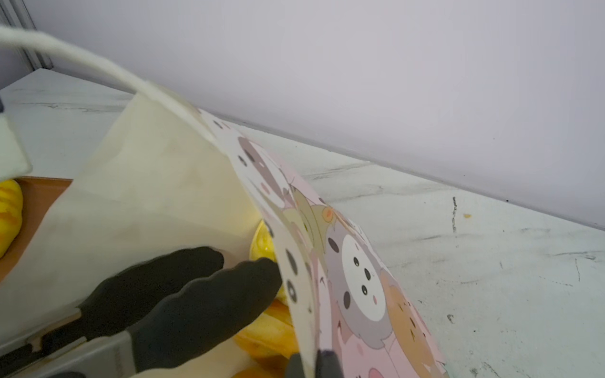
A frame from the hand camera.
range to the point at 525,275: 43.0 centimetres
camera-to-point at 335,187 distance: 50.9 centimetres
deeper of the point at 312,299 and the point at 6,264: the point at 6,264
